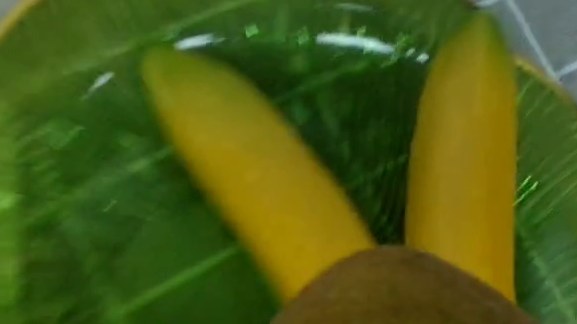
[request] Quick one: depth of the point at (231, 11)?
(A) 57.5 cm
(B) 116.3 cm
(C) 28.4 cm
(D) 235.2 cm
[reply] C
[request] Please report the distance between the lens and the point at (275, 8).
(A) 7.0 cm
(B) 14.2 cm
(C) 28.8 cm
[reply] C
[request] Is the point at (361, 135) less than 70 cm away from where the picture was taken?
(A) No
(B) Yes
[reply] B
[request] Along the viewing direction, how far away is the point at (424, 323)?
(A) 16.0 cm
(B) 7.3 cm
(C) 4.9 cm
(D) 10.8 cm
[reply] D
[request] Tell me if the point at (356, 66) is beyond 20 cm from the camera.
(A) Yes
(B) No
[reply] A
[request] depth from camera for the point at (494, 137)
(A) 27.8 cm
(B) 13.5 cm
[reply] A
